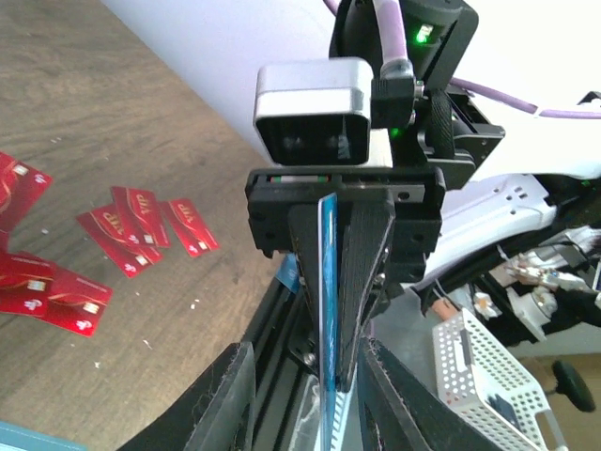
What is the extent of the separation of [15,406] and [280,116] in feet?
0.952

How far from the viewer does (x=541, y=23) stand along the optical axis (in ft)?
1.831

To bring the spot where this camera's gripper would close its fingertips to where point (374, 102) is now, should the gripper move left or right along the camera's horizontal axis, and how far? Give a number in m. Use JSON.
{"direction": "right", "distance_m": 0.025}

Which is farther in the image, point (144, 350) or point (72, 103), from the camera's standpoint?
point (72, 103)

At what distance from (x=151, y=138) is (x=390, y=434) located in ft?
1.815

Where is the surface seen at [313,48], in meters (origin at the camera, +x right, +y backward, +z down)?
(0.016, -0.674, -0.332)

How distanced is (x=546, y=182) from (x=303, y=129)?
0.400m

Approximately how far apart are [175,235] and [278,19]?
455 mm

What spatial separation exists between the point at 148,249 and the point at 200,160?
21.7 centimetres

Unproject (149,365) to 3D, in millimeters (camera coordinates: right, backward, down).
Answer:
(-145, -342, 128)

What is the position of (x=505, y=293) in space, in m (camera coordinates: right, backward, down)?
(0.682, -1.236, 0.219)

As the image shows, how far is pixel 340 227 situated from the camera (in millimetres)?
177

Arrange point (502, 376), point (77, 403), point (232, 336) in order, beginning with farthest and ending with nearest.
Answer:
point (502, 376) → point (232, 336) → point (77, 403)

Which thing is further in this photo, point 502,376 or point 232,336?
point 502,376

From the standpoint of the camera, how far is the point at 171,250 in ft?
1.444

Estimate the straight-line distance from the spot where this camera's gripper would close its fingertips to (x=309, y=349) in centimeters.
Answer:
40.9

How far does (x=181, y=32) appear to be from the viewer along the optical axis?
71.3cm

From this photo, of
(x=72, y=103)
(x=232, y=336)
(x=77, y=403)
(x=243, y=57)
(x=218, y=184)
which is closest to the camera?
(x=77, y=403)

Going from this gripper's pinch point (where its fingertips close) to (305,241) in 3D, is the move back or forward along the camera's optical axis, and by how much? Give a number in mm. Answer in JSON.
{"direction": "forward", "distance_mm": 70}

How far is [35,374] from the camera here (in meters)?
0.278

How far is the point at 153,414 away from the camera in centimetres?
31.9

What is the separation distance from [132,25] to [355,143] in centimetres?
78.3

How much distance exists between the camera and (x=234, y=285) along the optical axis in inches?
18.83

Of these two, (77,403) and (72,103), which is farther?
(72,103)

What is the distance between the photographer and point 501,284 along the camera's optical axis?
1.235 meters

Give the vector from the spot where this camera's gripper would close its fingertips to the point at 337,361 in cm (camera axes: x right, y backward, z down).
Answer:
(1.2, -4.9, 1.7)

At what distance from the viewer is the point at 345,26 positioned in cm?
20.4
